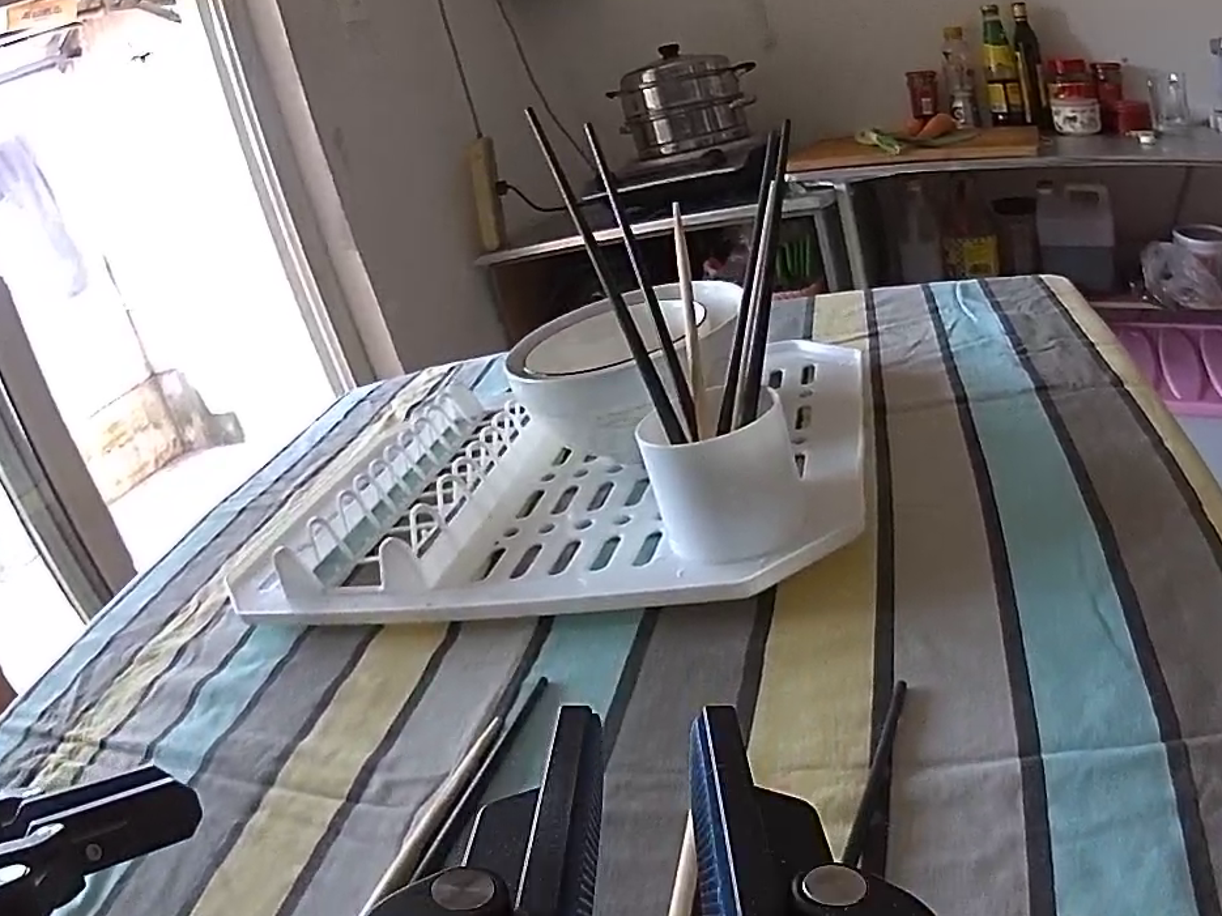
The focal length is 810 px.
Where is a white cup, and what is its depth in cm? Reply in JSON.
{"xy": [727, 494], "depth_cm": 31.6}
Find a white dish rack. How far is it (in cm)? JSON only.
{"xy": [473, 518], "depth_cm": 42.8}
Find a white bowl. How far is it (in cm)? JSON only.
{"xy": [575, 375], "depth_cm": 39.2}
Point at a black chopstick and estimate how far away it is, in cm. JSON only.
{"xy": [661, 405], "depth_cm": 34.9}
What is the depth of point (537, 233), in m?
1.428
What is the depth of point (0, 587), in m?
0.859
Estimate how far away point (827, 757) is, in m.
0.244
